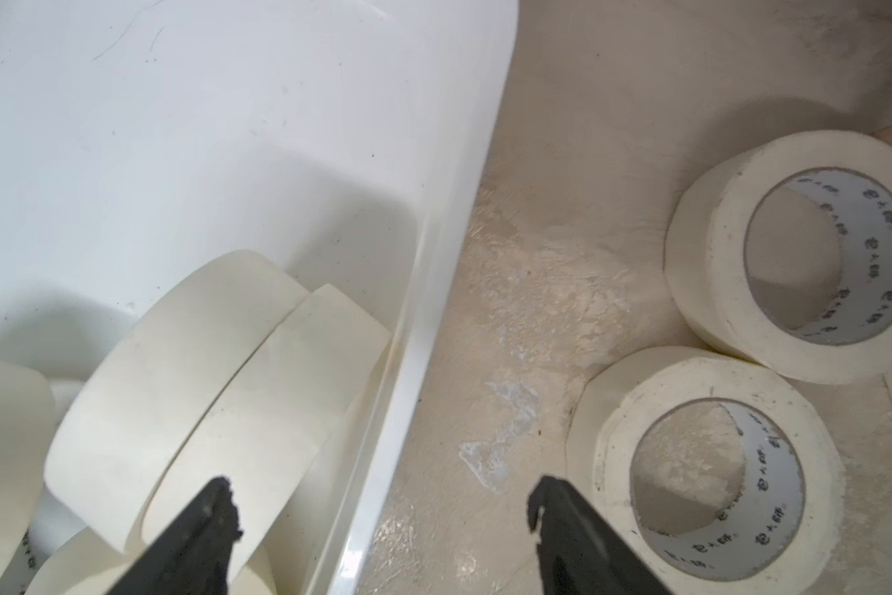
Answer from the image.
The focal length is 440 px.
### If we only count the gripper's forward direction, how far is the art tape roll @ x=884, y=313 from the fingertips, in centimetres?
Close to 12.1 cm.

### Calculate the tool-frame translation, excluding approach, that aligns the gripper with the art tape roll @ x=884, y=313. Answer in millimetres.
It's 241 mm right and 32 mm down.

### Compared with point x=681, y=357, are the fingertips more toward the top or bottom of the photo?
The fingertips are closer to the bottom edge than point x=681, y=357.

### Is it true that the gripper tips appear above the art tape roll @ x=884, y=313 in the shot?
No.

